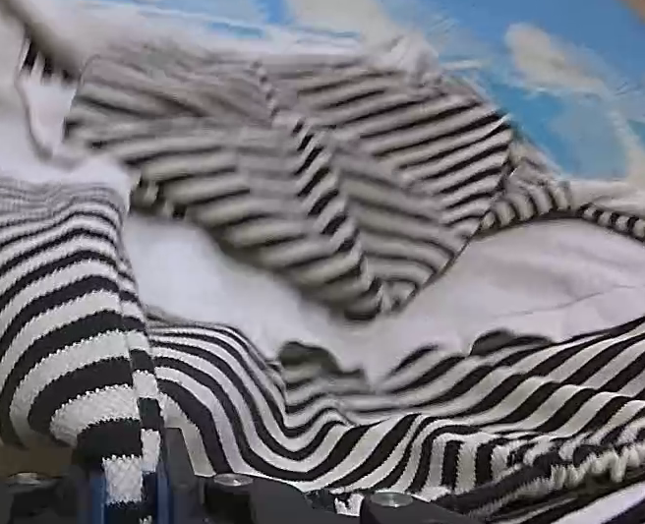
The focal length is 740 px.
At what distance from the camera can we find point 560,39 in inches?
38.13

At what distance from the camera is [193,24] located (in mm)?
610

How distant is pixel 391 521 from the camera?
94 mm

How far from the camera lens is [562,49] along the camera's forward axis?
94.5 cm

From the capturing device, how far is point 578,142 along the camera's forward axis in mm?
765

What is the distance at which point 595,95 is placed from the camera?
0.882 m
